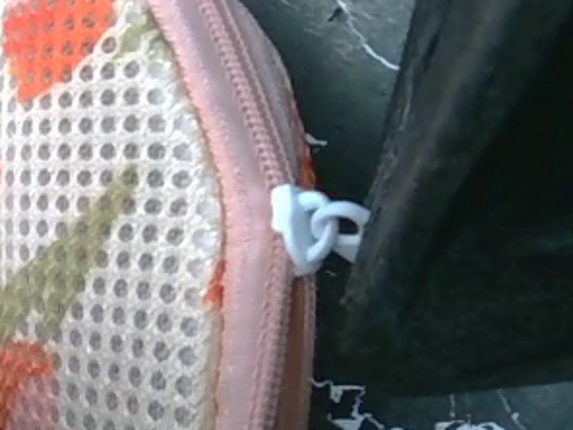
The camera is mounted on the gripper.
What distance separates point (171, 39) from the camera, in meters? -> roughly 0.102 meters
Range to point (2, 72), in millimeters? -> roughly 118 millimeters
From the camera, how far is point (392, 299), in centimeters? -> roughly 8.8 centimeters
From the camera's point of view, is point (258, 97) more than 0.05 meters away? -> yes
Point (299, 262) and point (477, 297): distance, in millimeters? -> roughly 21 millimeters
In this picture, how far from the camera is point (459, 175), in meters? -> roughly 0.070 meters
